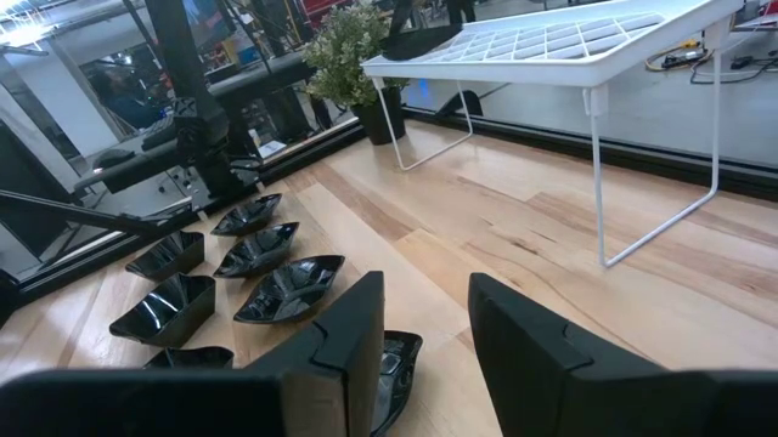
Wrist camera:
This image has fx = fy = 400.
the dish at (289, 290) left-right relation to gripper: left
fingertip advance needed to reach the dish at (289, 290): 22.4 cm
